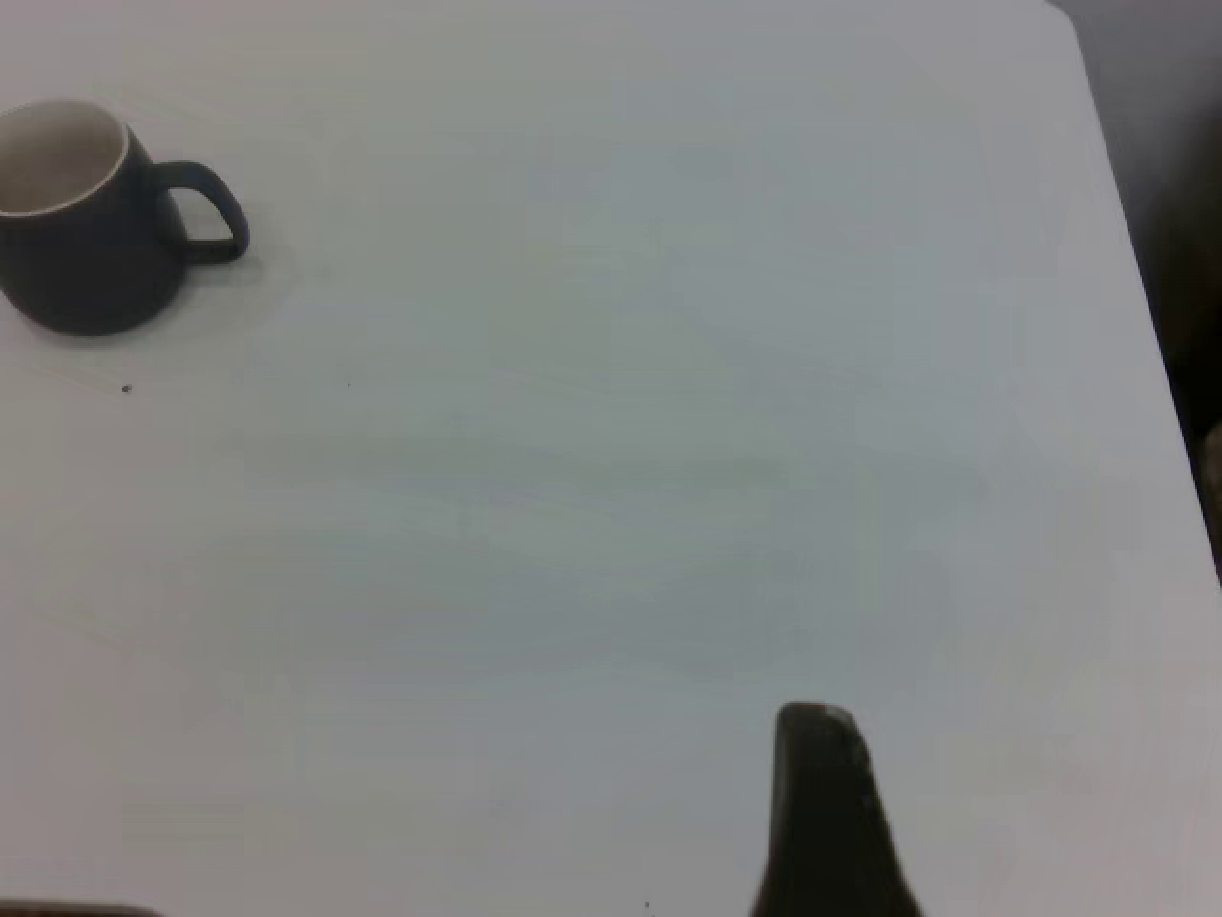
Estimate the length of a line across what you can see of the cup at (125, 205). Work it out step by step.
Actual size ~ 10.2 cm
Endpoints: (125, 125), (125, 329)
Size in pixels = 329 - 125 = 204 px
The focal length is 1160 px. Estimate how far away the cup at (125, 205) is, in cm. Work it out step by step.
Distance from the camera = focal length * actual size / size in pixels = 1160 * 10.2 / 204 = 58.0 cm
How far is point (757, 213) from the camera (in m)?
0.639
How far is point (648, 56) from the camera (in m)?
0.707
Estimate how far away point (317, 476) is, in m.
0.550
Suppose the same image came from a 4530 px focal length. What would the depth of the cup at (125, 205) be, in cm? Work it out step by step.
Distance from the camera = focal length * actual size / size in pixels = 4530 * 10.2 / 204 = 226.5 cm
